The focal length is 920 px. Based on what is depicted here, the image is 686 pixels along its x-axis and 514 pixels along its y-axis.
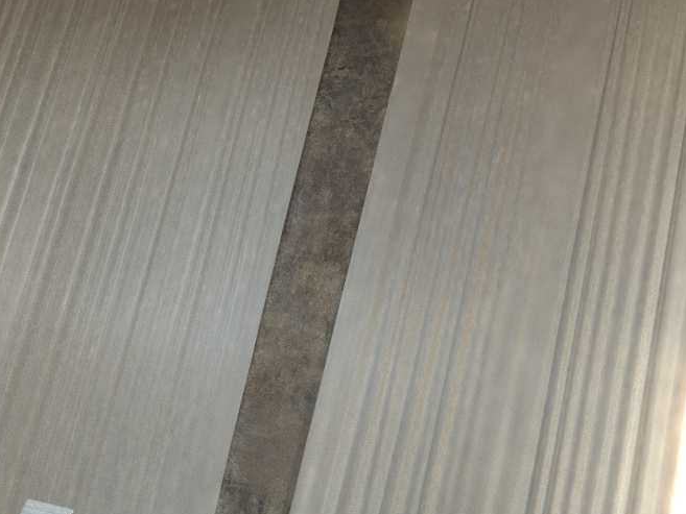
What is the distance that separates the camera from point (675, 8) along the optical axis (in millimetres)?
11476

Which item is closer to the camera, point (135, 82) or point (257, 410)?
point (257, 410)

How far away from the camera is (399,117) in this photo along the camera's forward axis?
1161cm

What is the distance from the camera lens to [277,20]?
40.8 ft

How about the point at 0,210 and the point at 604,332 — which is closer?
the point at 604,332

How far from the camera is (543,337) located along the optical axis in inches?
407

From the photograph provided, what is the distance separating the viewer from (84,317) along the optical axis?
11.4 meters

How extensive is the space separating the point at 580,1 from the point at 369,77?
2748 millimetres

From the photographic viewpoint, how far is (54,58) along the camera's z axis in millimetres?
12795

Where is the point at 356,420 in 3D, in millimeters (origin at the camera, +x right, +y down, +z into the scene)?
(157, 1886, 10447)

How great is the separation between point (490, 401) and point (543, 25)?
4784 mm

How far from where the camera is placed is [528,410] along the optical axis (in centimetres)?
1009

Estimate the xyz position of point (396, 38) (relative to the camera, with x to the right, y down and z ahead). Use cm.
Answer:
(69, -282, 1220)

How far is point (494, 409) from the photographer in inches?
400

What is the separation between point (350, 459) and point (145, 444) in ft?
8.04

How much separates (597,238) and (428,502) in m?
3.57

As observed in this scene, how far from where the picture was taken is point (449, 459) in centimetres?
1007

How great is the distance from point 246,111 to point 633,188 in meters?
4.89

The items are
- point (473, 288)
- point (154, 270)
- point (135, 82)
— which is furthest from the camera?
point (135, 82)

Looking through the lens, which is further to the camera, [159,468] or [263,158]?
[263,158]

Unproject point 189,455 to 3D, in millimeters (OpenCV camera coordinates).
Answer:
(-1802, 2326, 10583)

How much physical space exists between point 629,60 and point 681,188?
68.6 inches

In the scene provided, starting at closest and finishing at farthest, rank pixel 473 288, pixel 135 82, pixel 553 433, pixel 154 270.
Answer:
pixel 553 433 → pixel 473 288 → pixel 154 270 → pixel 135 82
